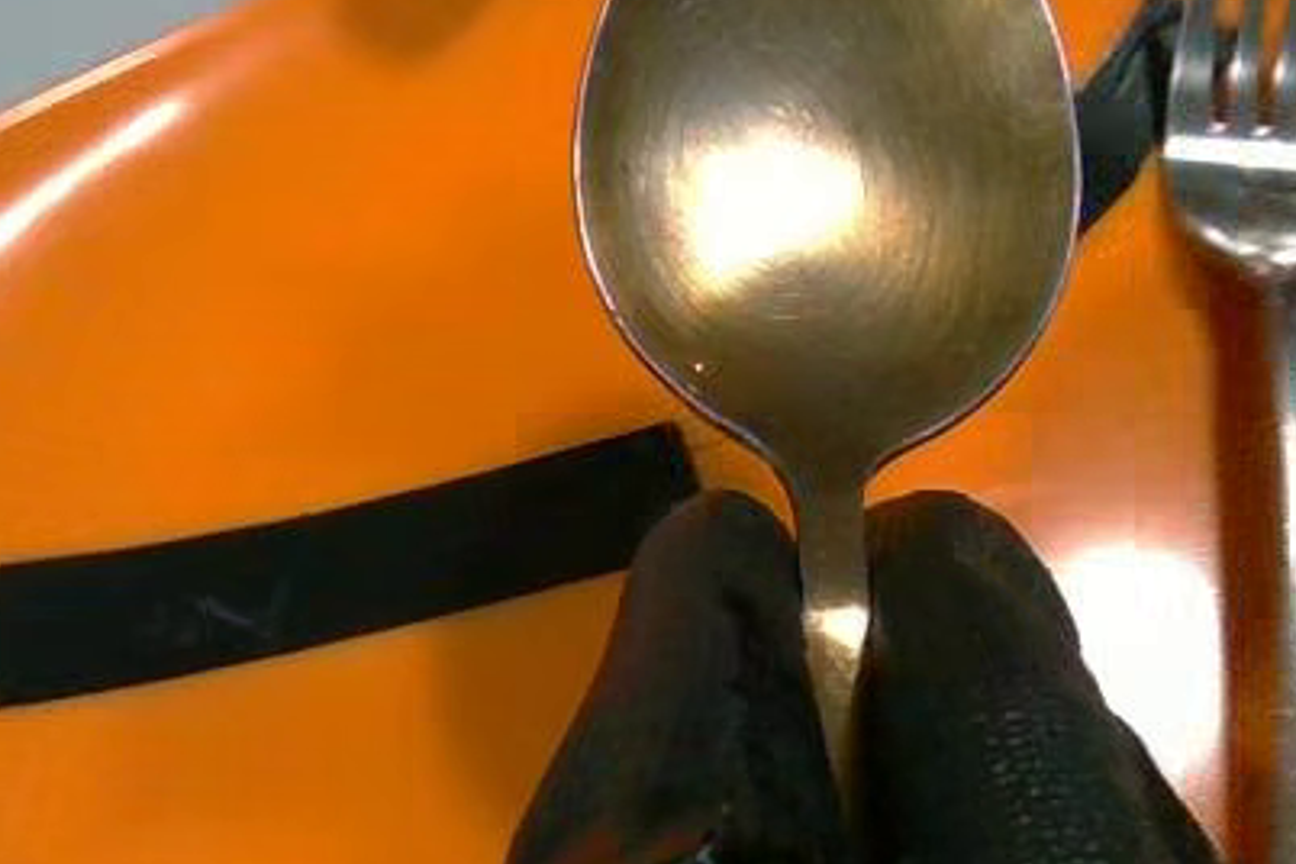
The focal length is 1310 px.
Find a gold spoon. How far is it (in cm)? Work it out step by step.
Position in the image: (826, 114)
Opposite edges: (575, 157), (1026, 358)
Size in the image = sqrt((1026 - 575)^2 + (358 - 157)^2) = 494 px
Physical size: about 4.1 cm
Depth = focal length * physical size / size in the image = 1310 * 4.1 / 494 = 10.9 cm
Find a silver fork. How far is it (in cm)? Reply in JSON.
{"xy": [1278, 240], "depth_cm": 14.6}
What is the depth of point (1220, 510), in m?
0.136
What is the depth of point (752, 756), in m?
0.066
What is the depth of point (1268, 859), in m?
0.114
